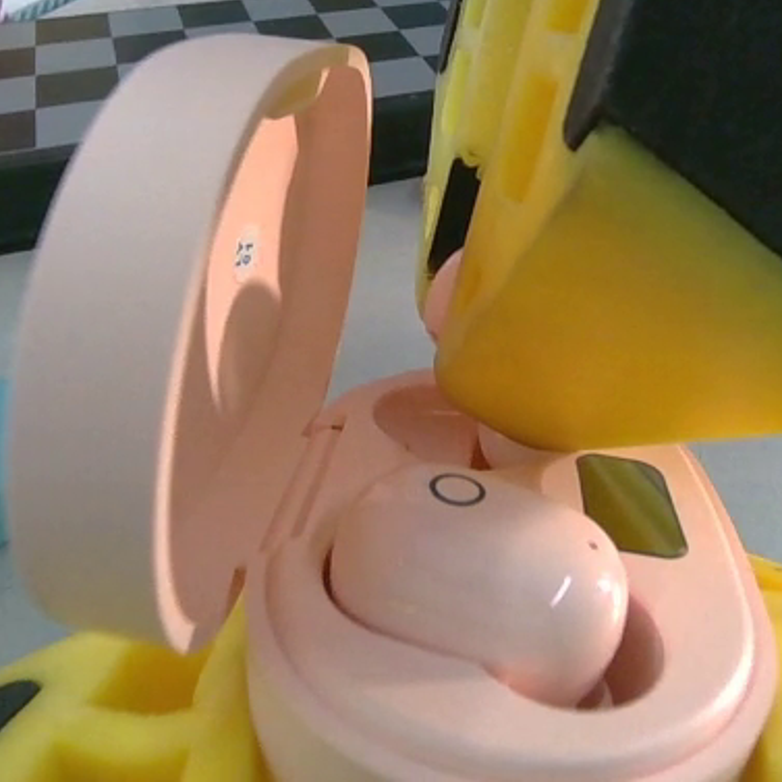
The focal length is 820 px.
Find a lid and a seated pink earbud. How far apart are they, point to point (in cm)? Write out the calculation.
Lid: pixel (198, 243), depth ≈ 4.1 cm
Seated pink earbud: pixel (465, 565), depth ≈ 5.3 cm
Difference across the image ≈ 2.4 cm
Depth difference = 5.3 − 4.1 = 1.2 cm
Distance = √(difference across the image² + depth difference²) = √(2.4² + 1.2²) = 2.7 cm
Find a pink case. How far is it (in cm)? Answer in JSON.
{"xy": [185, 303], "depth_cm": 4.1}
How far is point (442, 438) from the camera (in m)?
0.08
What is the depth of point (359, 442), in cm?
7.5
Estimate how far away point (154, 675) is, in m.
0.07
